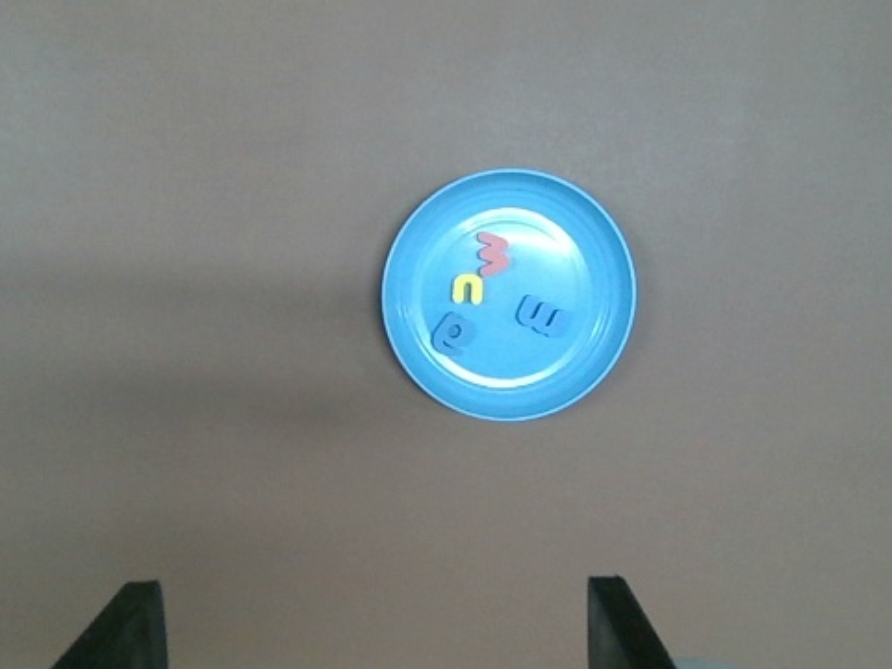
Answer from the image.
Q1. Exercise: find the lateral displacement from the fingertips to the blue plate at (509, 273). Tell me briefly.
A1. Probably 8.2 cm to the right.

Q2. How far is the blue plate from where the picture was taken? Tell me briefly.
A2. Estimated at 57.3 cm.

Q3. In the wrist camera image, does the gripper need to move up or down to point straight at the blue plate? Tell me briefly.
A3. Head up to aim at the blue plate.

